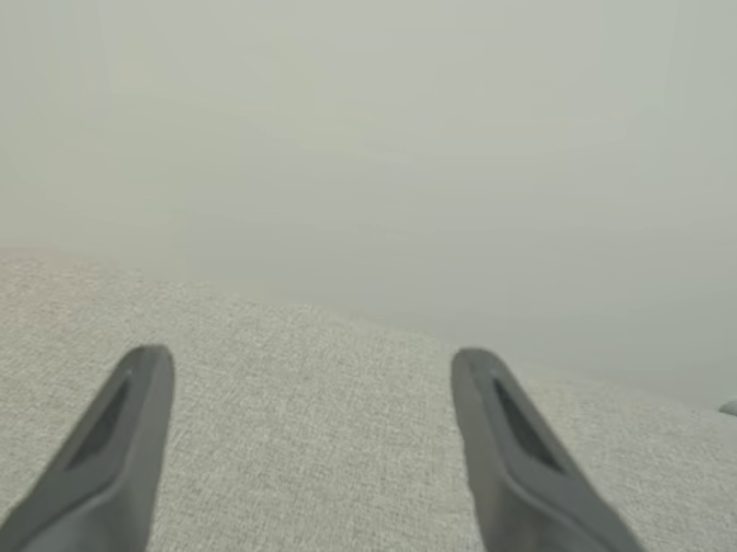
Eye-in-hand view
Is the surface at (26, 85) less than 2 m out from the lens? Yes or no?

yes

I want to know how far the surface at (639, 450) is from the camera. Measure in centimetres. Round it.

36 cm

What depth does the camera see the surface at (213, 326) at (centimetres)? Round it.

40 cm

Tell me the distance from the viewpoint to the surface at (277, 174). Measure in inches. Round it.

28 in

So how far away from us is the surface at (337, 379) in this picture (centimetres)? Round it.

36 cm

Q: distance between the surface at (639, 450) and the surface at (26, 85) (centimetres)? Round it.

67 cm

